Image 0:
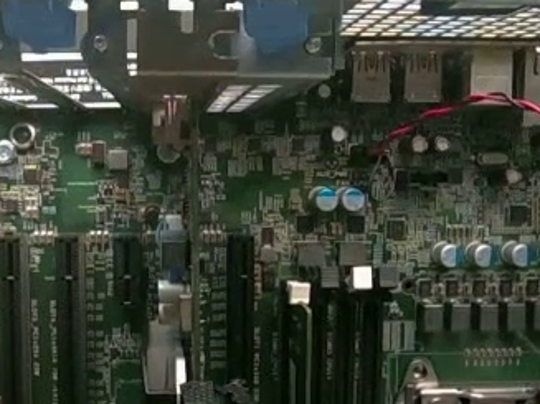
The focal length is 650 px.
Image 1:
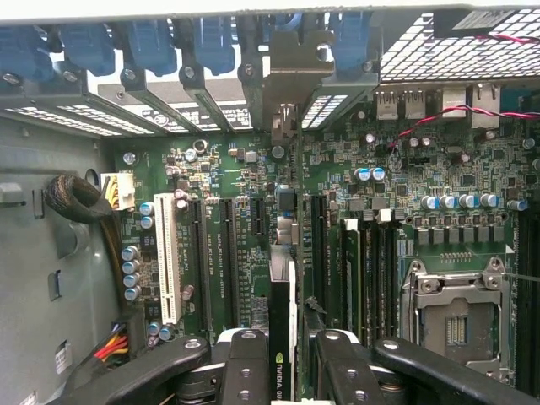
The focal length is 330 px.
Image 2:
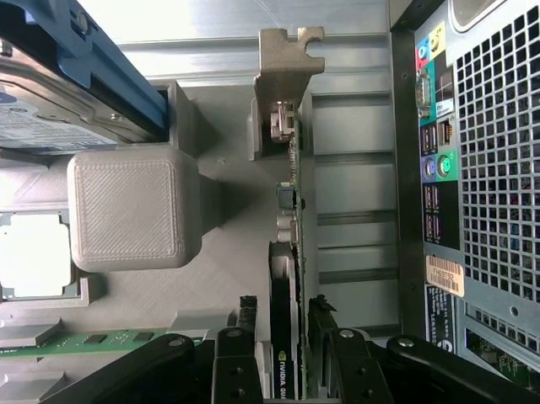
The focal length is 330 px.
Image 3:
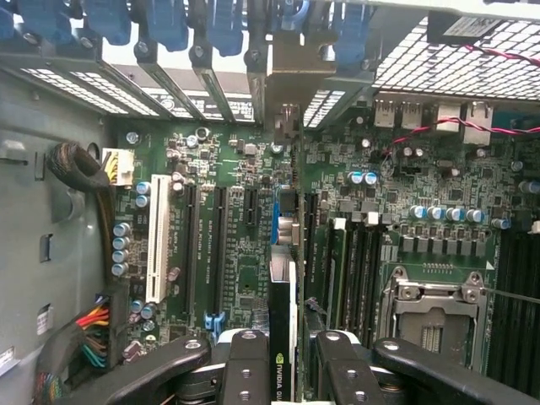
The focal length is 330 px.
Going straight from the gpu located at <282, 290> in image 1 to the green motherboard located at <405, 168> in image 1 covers 14.9cm.
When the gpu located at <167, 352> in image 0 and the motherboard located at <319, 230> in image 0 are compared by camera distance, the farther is the motherboard.
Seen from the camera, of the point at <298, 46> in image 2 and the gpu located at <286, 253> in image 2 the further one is the gpu located at <286, 253> in image 2.
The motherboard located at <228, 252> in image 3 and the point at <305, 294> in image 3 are 6.2cm apart.
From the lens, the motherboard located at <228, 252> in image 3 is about 23.4cm away.
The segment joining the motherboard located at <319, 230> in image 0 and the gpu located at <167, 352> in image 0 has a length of 8.8cm.
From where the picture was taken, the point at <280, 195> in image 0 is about 23.9cm away.
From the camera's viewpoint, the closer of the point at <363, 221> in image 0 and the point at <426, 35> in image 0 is the point at <426, 35> in image 0.
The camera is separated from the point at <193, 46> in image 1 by 10.7cm.
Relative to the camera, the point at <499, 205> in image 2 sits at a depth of 14.3cm.
